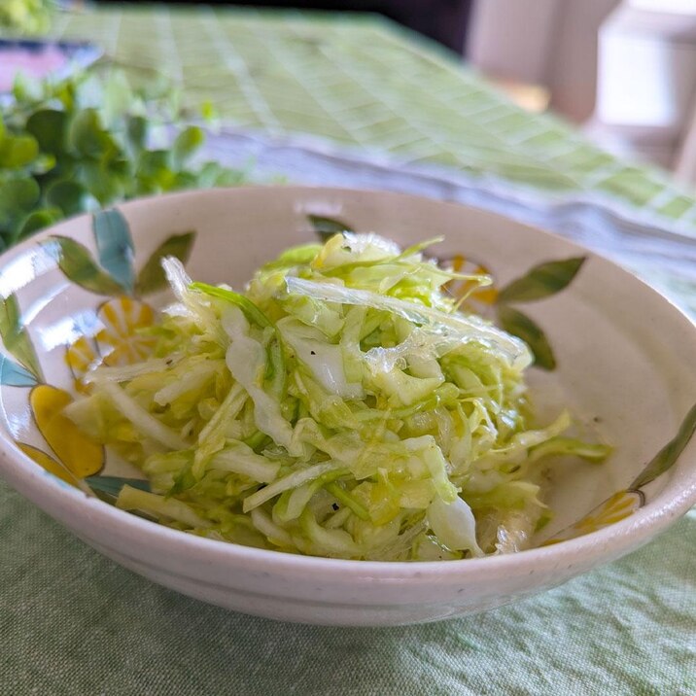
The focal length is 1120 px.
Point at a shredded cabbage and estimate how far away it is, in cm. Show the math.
Pixel: (334, 411)
Endpoints: (86, 384), (607, 450)
Size in pixels = √((607 - 86)² + (450 - 384)²) = 525 px
True size ≈ 11.0 cm
Depth = focal length · true size / size in pixels = 1120 · 11.0 / 525 = 23.5 cm
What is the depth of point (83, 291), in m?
0.265
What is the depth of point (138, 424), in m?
0.240
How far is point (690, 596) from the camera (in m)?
0.240
